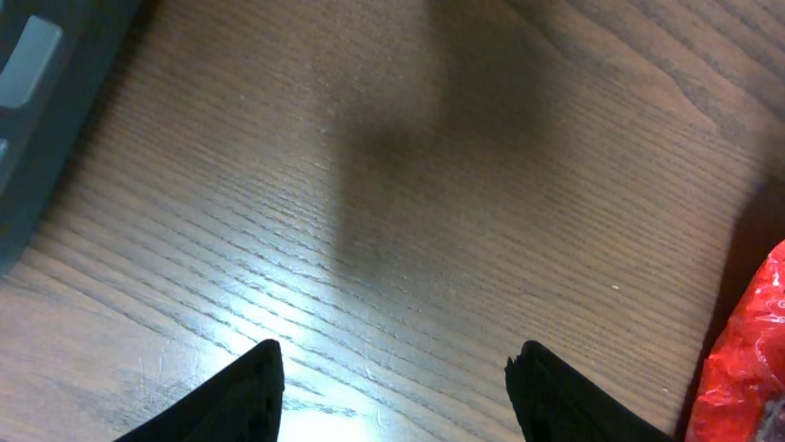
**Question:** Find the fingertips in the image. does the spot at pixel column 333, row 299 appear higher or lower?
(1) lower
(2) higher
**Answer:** (2)

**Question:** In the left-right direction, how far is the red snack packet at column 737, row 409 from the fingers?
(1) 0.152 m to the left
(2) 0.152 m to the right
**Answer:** (2)

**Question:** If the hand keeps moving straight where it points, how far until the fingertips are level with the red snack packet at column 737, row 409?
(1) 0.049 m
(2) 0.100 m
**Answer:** (1)

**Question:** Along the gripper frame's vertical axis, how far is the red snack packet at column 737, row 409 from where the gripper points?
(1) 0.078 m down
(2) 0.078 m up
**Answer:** (1)

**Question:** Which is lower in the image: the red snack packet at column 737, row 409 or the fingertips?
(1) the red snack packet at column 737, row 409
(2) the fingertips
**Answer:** (1)

